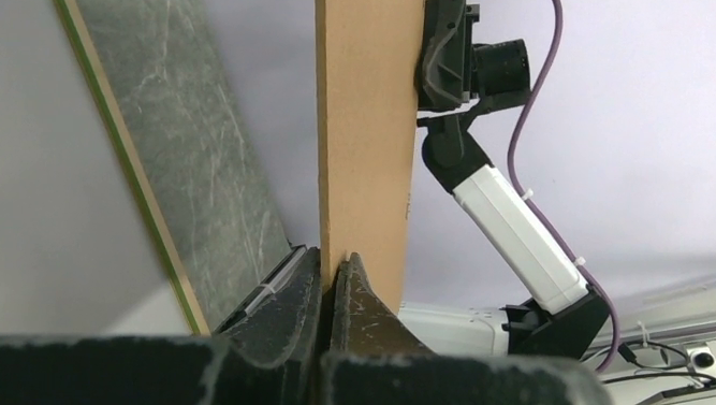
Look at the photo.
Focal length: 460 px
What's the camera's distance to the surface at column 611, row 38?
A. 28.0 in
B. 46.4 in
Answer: A
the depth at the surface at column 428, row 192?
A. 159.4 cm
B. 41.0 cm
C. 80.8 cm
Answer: C
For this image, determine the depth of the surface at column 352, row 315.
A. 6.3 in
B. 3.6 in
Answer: B
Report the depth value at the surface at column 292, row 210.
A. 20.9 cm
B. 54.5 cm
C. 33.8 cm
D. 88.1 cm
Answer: D
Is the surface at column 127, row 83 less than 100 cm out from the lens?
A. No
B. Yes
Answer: B
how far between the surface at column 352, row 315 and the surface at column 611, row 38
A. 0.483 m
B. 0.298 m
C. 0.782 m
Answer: C
